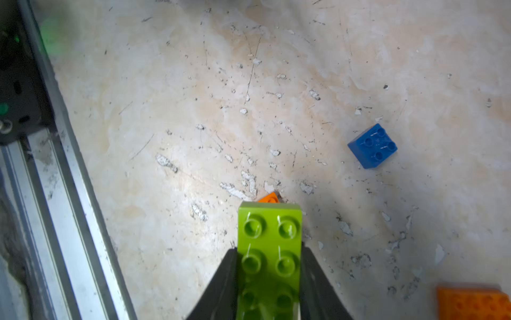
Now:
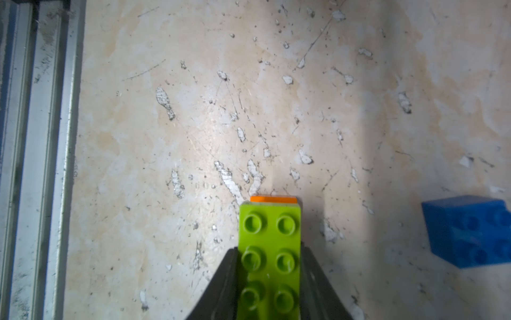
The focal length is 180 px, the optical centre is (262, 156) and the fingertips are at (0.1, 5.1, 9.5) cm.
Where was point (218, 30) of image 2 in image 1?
[184, 99]
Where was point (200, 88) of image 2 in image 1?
[188, 142]
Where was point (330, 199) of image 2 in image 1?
[300, 169]
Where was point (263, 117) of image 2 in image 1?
[238, 140]
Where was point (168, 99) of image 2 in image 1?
[168, 159]
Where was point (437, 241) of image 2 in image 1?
[362, 160]
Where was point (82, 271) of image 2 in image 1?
[153, 315]
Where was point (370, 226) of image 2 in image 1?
[328, 172]
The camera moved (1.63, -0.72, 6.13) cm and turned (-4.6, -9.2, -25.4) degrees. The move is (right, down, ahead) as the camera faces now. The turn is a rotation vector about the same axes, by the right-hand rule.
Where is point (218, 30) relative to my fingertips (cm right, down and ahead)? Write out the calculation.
In image 1: (184, 99)
Lens distortion: small, but non-square pixels can throw off triangulation
Depth: about 14.3 cm
Right of the camera: about -3.5 cm
Down from the camera: about -9.4 cm
From the fingertips = (right, down, depth) - fingertips = (-3.5, -9.4, 14.3) - (0.1, 5.1, 9.5) = (-3.6, -14.5, 4.8) cm
Between the fingers? no
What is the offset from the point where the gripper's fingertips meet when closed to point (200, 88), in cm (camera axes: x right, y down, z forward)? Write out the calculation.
In image 1: (188, 142)
Lens distortion: small
Without the rotation = (188, 142) rotated by (4.6, 9.2, 25.4) degrees = (234, 105)
Parallax in x = 234 - 200 = 34 px
Pixels from centre = 234 - 262 = -28 px
Depth = (focal length * move right - pixels from centre * move ahead) / parallax = (180 * 1.63 - (-28) * 6.13) / 34 = (293.4 - (-171.64)) / 34 = 465.04 / 34 = 13.7 cm
Right of the camera: about -4.8 cm
Down from the camera: about -4.8 cm
From the fingertips = (right, down, depth) - fingertips = (-4.8, -4.8, 13.7) - (0.1, 5.1, 9.5) = (-4.9, -9.9, 4.2) cm
Between the fingers? no
